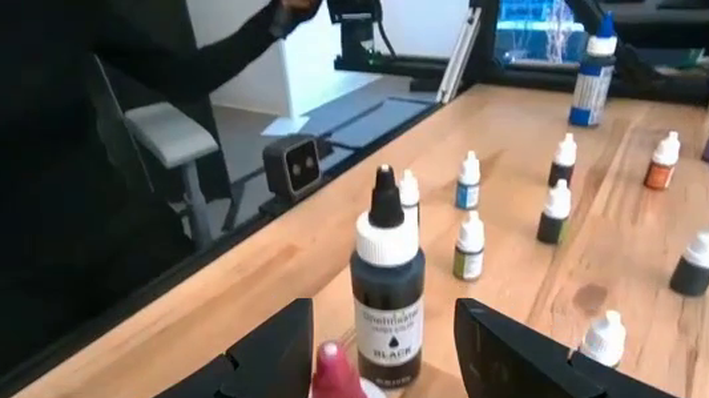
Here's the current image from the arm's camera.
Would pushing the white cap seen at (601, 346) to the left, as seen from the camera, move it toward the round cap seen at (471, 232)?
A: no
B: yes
B
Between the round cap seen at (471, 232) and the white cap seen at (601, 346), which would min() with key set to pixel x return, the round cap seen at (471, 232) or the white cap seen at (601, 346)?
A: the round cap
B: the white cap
A
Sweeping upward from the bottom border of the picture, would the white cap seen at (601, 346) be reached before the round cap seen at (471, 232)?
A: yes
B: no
A
